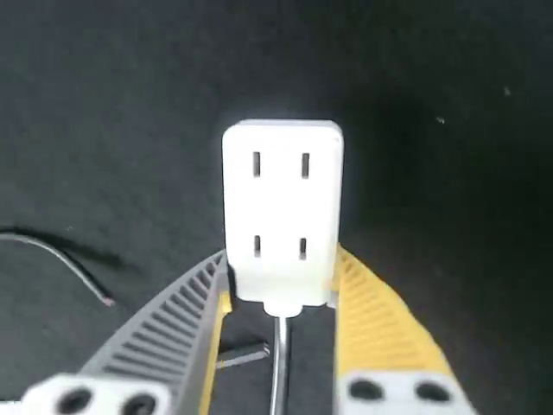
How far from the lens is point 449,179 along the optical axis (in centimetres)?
13.1

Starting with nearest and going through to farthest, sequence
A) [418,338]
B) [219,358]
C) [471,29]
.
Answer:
[418,338] < [471,29] < [219,358]

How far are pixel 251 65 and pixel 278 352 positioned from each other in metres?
0.11

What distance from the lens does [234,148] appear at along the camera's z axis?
105 mm

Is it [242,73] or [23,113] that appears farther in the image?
[23,113]

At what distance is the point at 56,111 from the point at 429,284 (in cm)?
16.0

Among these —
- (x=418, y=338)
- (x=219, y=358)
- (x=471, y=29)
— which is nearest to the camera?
(x=418, y=338)

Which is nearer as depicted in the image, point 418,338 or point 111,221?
point 418,338

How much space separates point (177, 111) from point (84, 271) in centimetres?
7.9

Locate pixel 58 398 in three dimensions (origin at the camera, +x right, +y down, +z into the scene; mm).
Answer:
(-37, 35, 70)

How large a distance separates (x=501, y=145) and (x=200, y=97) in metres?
0.10

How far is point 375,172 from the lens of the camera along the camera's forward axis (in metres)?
0.14

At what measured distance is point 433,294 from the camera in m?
0.14

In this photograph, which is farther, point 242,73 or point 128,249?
point 128,249

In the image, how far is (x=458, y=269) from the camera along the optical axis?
0.447 ft

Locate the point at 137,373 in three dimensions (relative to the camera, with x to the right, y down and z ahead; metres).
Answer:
(-0.026, 0.035, 0.080)

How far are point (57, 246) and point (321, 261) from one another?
0.12 metres

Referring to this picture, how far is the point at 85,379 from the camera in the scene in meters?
0.07

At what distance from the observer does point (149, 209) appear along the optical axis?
0.520ft

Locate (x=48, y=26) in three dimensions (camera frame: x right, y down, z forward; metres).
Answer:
(-0.086, -0.069, 0.155)

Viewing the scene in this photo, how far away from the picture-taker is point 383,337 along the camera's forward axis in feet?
0.29

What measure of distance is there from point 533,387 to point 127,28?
19.7 centimetres

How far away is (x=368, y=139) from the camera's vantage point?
13.6cm
